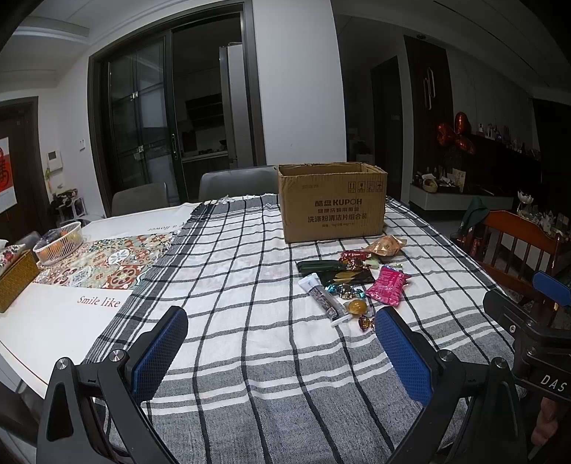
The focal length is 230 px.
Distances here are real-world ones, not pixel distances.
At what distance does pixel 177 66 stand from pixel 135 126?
219.8cm

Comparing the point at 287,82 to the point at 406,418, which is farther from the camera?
the point at 287,82

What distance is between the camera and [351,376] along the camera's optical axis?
20.3cm

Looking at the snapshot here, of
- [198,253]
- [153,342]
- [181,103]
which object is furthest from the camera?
[181,103]

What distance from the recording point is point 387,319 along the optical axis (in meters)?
0.094

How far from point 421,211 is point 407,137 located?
3.095ft

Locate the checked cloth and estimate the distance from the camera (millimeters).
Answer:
[247, 288], 365 millimeters

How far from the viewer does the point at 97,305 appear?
1.044 ft

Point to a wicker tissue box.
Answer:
[11,277]

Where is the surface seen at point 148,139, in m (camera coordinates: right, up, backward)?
(-1.134, 0.786, -1.528)

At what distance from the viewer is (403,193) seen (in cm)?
269.1

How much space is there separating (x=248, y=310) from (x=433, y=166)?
9.400 feet

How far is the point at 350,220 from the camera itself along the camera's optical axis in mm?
481

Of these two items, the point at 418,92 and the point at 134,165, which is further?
the point at 418,92

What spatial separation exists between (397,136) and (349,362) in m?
3.134

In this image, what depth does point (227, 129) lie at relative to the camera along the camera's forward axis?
1.698 m

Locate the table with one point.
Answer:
(44, 325)

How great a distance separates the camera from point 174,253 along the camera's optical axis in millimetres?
499

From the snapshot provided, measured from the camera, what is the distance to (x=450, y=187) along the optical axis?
2.055m

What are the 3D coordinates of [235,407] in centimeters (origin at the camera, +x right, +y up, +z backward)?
(-5.0, -17.8, -17.6)
